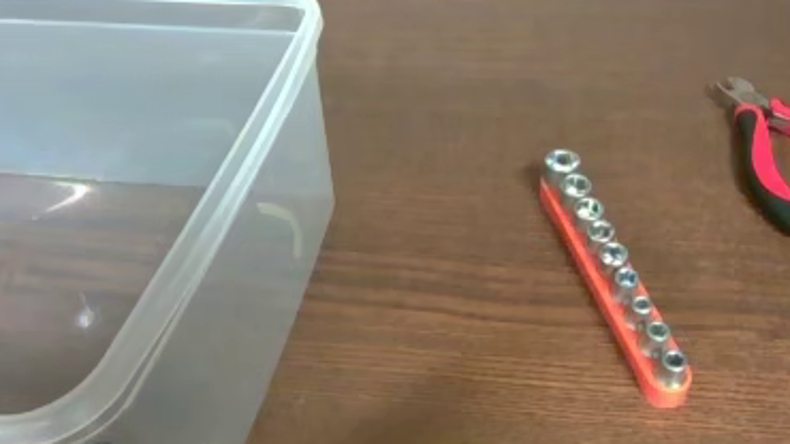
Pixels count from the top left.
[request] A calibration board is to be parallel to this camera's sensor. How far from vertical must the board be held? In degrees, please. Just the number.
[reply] 45
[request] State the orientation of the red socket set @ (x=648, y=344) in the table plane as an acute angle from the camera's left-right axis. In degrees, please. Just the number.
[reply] 79
